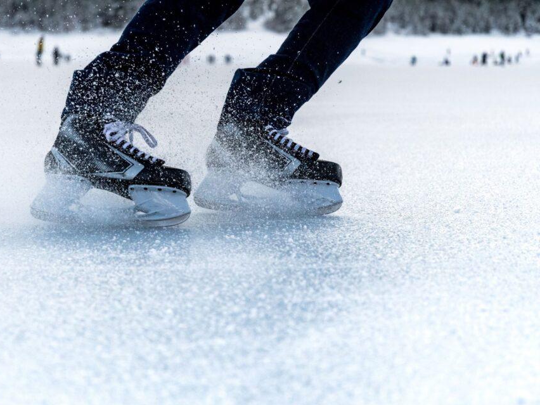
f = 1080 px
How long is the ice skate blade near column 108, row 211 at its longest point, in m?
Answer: 0.29 m
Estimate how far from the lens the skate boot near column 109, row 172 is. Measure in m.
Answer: 1.99 m
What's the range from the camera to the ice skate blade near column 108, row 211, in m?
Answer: 1.98 m
